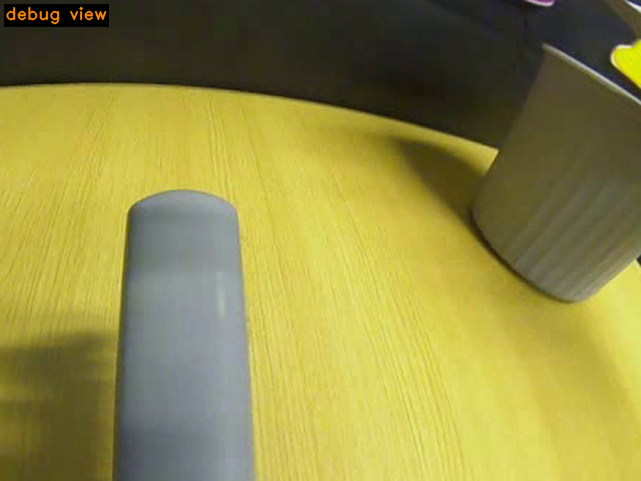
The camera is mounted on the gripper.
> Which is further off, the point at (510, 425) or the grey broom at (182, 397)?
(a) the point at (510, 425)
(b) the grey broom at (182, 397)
a
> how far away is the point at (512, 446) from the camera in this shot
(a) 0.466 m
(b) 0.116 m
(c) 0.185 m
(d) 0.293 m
c
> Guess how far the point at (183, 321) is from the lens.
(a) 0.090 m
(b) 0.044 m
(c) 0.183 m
a
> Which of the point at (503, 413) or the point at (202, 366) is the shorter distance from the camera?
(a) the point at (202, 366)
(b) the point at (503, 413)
a
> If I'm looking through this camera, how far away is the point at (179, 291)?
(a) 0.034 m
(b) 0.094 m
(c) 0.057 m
b
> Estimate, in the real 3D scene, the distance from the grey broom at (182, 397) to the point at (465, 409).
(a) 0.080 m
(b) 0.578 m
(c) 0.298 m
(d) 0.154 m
d
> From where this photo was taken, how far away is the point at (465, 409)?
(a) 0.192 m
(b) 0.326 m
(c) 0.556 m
a
